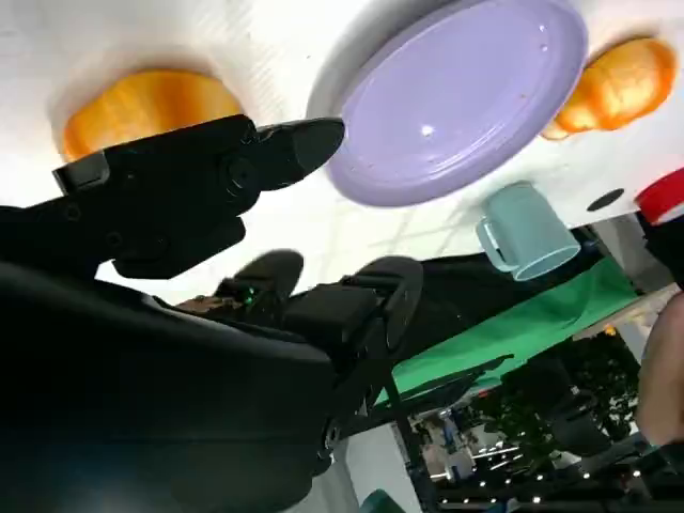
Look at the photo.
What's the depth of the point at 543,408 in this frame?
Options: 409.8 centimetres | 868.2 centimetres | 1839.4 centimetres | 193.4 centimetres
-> 193.4 centimetres
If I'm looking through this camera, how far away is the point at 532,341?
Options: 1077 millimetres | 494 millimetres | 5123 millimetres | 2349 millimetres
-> 1077 millimetres
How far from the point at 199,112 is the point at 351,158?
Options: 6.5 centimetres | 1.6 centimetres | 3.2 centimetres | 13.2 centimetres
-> 13.2 centimetres
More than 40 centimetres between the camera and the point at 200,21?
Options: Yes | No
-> No
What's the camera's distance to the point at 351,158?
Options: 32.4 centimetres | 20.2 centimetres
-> 32.4 centimetres
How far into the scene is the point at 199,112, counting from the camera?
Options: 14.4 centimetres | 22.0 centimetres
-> 22.0 centimetres
